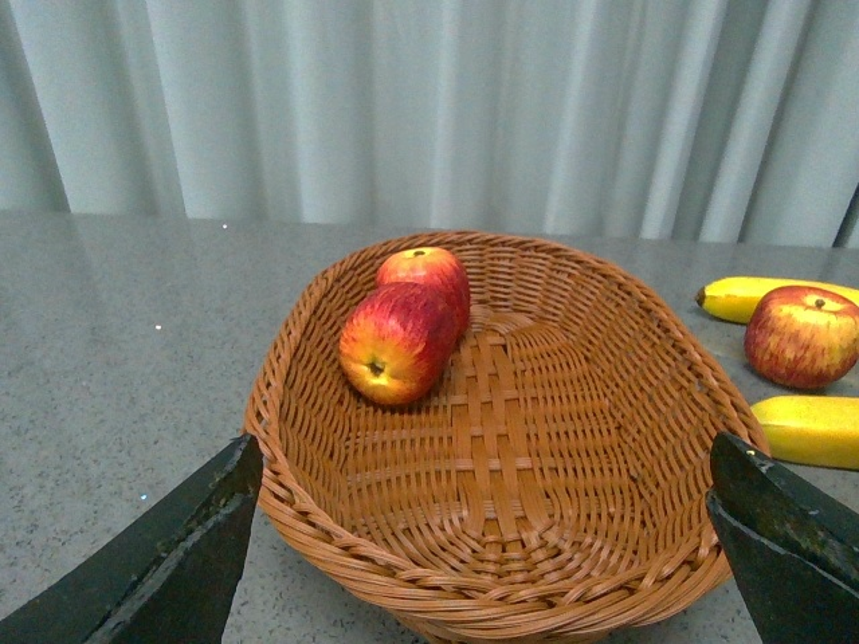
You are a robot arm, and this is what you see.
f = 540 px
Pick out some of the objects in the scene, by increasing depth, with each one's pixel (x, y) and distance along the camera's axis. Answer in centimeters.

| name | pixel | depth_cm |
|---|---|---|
| brown wicker basket | [552, 486] | 27.7 |
| red apple | [399, 340] | 29.8 |
| yellow banana | [808, 430] | 30.2 |
| red apple | [797, 337] | 36.0 |
| red apple | [438, 267] | 36.2 |
| yellow banana | [729, 298] | 45.5 |

